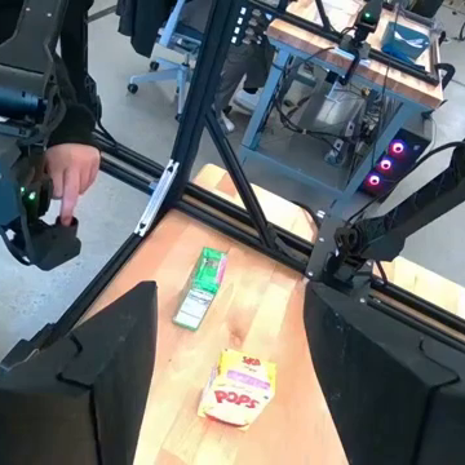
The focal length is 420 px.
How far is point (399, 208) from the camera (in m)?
0.657
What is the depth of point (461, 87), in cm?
435.7
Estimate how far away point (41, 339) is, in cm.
56.4
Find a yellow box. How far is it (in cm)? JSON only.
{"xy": [239, 389], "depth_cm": 51.1}
